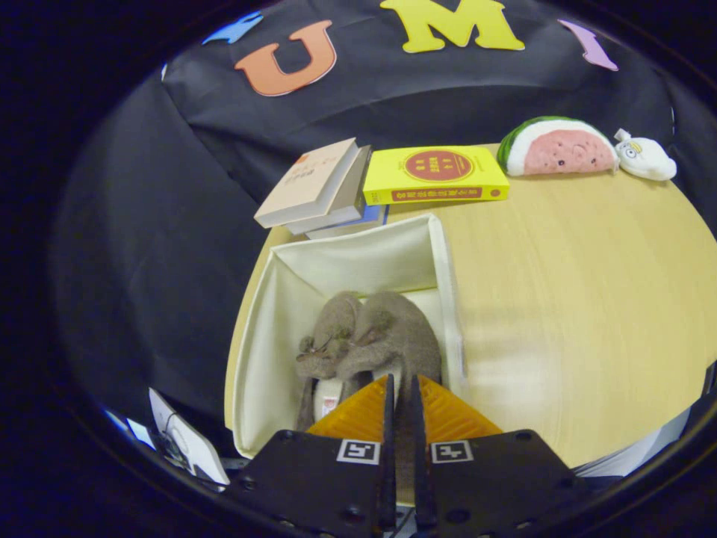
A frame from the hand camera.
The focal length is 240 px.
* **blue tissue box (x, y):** blue tissue box not visible
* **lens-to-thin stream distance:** no thin stream in view
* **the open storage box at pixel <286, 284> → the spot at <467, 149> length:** 47.8 cm
